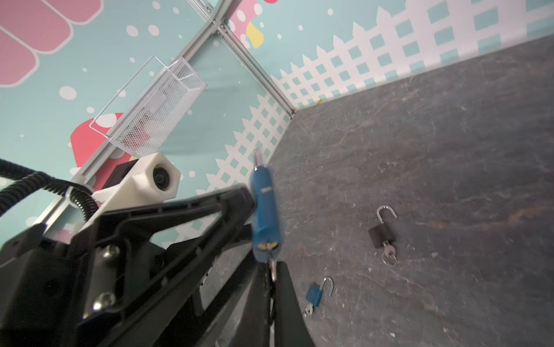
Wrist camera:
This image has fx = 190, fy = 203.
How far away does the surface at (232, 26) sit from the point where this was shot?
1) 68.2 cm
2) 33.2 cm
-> 1
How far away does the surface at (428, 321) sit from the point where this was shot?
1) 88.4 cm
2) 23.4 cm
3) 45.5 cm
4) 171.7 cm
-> 2
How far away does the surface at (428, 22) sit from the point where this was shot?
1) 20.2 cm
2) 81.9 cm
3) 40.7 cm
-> 3
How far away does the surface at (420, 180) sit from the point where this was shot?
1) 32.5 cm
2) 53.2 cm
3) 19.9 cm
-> 1
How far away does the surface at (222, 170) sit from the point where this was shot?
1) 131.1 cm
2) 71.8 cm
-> 2
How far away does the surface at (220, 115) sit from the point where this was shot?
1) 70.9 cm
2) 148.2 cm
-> 1
